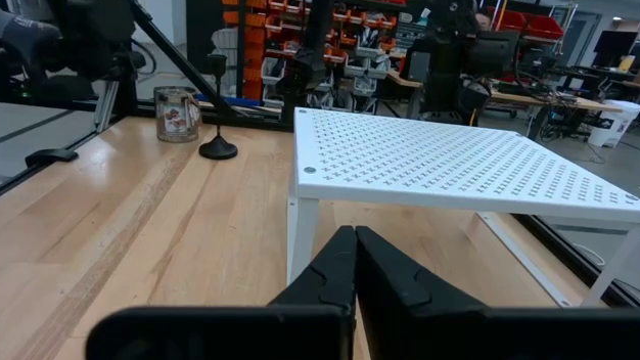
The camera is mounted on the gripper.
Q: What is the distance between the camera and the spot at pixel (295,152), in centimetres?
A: Roughly 32.5 cm.
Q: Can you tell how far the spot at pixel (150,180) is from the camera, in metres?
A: It's 0.500 m away.
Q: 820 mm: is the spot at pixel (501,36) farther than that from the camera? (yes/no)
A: no
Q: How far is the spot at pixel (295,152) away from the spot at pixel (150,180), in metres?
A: I get 0.292 m.
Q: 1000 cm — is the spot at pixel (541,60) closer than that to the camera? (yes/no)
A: yes
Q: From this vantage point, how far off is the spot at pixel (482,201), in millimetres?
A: About 270 mm from the camera.
